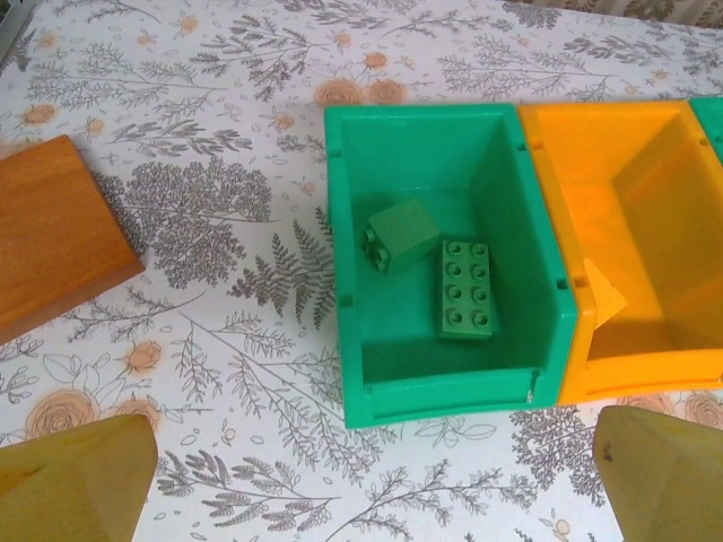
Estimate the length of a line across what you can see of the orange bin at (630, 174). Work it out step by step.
Real span ≈ 18.1 cm
Edges: (616, 103), (647, 391)
Span in pixels = sqrt((647 - 616)^2 + (391 - 103)^2) = 290 px
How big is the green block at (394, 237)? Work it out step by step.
Real span ≈ 5.0 cm
Edges: (366, 252), (432, 219)
Span in pixels = sqrt((432 - 366)^2 + (252 - 219)^2) = 74 px
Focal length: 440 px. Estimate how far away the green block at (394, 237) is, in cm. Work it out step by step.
Depth = focal length * real span / span in pixels = 440 * 5.0 / 74 = 29.7 cm
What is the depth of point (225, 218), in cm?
31.7
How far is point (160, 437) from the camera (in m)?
0.26
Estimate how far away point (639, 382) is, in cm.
25.2
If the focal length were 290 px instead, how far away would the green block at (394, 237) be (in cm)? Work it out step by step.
Depth = focal length * real span / span in pixels = 290 * 5.0 / 74 = 19.6 cm
